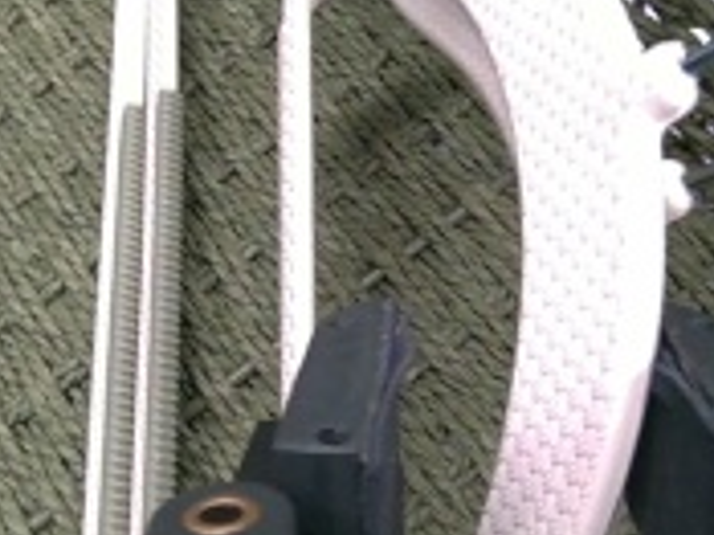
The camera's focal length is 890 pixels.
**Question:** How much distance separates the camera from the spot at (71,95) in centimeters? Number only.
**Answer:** 23.7

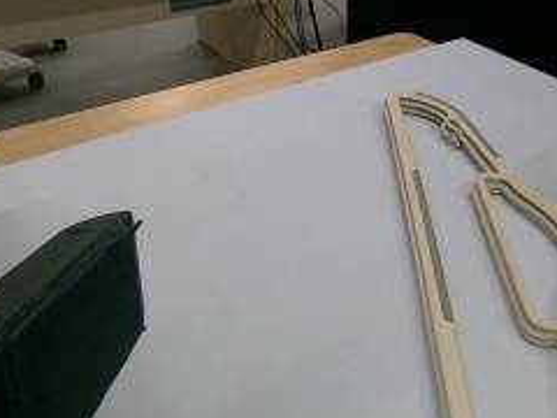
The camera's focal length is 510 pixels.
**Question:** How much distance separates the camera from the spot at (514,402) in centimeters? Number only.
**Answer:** 25.7

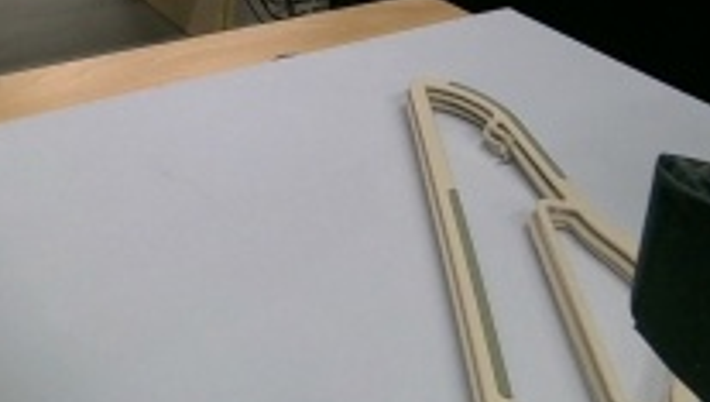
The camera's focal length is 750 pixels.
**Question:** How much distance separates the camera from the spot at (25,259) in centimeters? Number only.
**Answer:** 35.7

